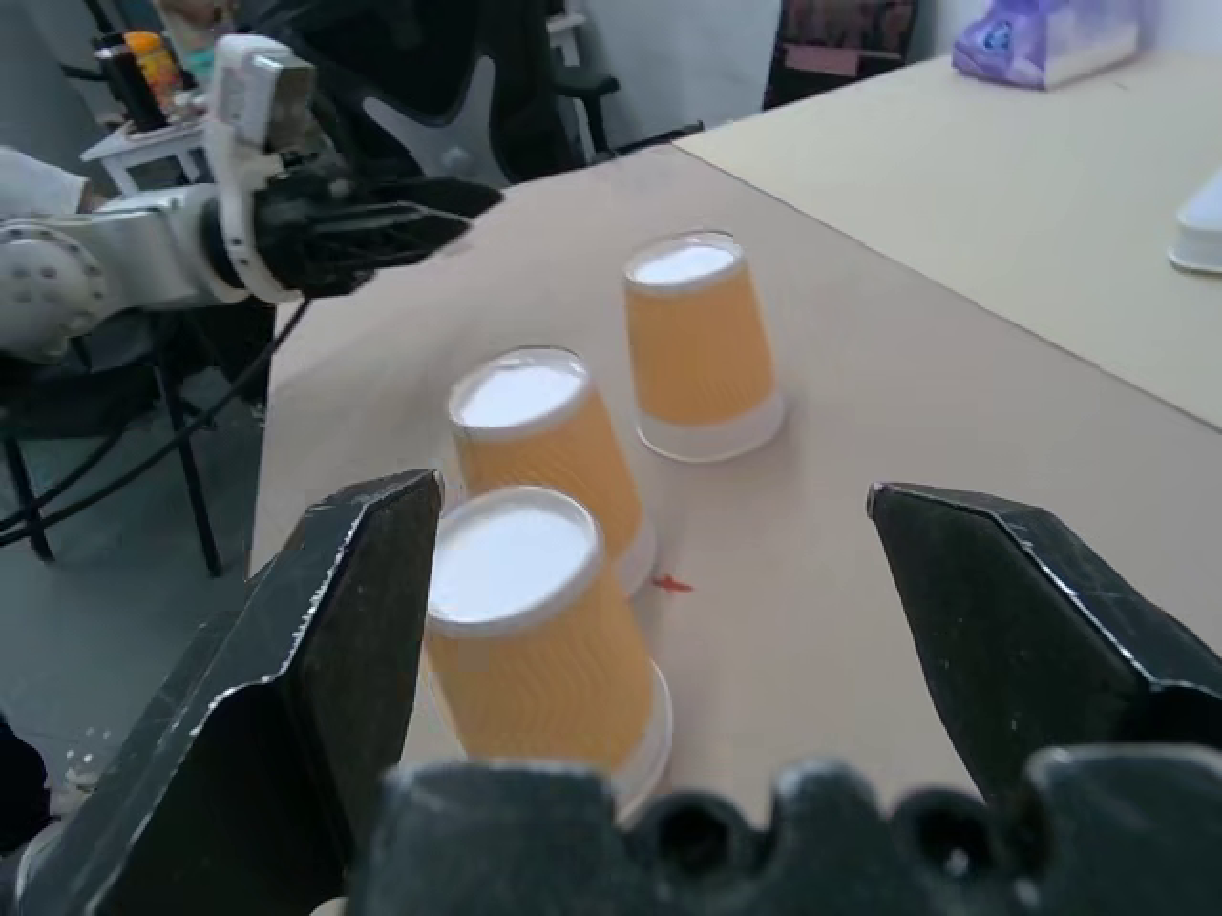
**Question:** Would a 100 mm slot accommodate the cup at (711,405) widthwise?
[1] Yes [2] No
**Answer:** 1

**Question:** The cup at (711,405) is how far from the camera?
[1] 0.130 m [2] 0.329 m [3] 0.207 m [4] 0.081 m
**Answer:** 2

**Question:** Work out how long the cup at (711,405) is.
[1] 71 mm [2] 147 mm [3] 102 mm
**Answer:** 3

